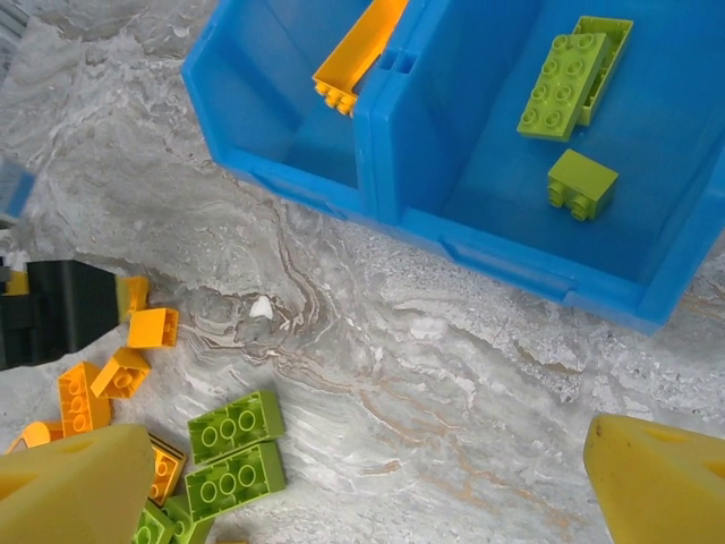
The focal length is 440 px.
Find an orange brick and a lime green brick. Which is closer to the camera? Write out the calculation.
Orange brick: at (125, 373), depth ≈ 35.6 cm
Lime green brick: at (574, 59), depth ≈ 26.0 cm
Compare the depths: 26.0 < 35.6
Answer: lime green brick
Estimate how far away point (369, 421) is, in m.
0.288
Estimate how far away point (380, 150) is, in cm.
22.7
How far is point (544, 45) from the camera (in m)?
0.311
